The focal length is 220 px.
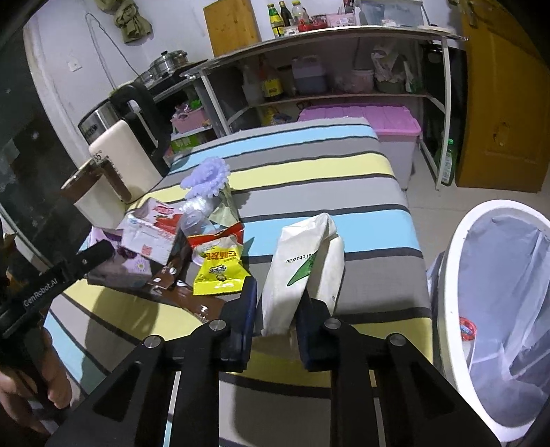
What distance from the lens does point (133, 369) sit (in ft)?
0.157

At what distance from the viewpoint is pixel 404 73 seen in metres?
0.697

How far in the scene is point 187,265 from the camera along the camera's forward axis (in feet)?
0.675

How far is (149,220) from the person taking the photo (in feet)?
0.555

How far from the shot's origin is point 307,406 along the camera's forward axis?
0.312 feet

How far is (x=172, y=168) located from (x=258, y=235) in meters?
0.324

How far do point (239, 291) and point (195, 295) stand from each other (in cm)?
4.0

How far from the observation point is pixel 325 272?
0.129m

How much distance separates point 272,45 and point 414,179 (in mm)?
912

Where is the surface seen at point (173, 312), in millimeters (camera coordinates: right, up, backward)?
(-93, -82, -170)

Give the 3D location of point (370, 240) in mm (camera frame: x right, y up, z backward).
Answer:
(80, -14, -167)

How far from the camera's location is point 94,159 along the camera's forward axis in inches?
11.09

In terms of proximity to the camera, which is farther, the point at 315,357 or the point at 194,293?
the point at 194,293

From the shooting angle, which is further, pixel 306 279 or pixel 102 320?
pixel 102 320

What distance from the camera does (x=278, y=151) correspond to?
0.316 meters

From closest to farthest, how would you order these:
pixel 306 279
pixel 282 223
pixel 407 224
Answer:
pixel 306 279, pixel 407 224, pixel 282 223

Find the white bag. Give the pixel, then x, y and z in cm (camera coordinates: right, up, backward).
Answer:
[301, 265], at (1.3, -2.1, -10.5)

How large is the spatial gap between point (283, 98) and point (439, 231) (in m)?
0.997
